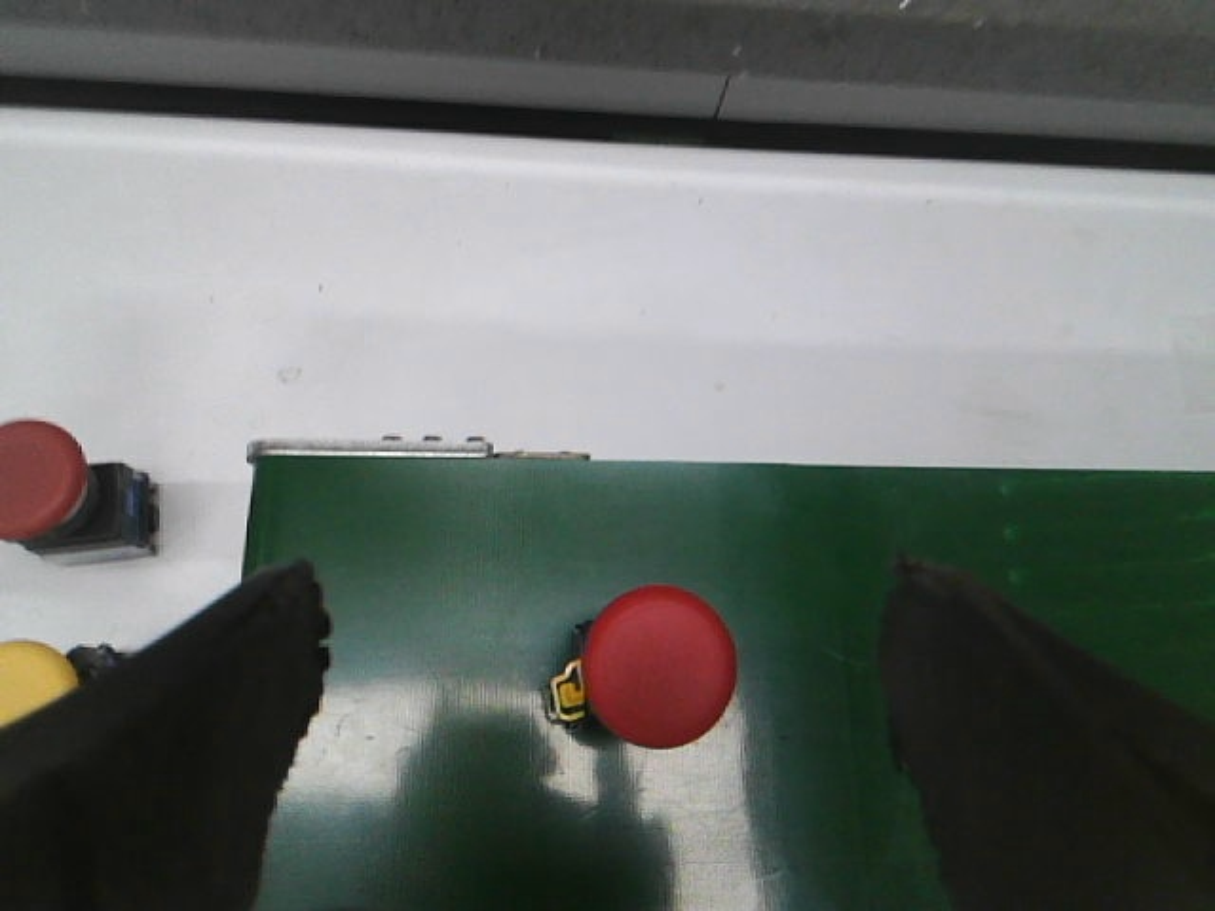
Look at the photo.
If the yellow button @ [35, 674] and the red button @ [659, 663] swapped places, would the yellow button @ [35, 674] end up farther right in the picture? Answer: Yes
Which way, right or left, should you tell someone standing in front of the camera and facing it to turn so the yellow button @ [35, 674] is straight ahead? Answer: Right
